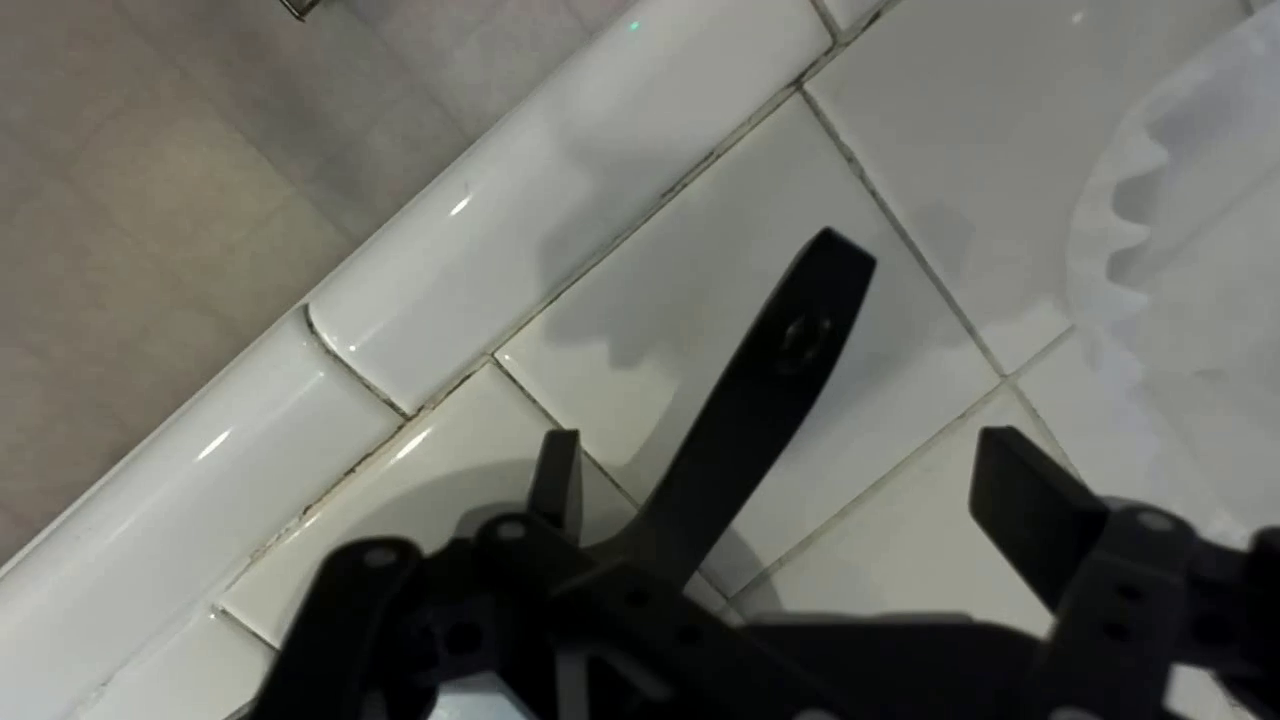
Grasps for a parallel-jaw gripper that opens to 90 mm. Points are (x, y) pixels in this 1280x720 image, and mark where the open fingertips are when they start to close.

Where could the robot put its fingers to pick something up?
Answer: [[631, 280], [815, 449]]

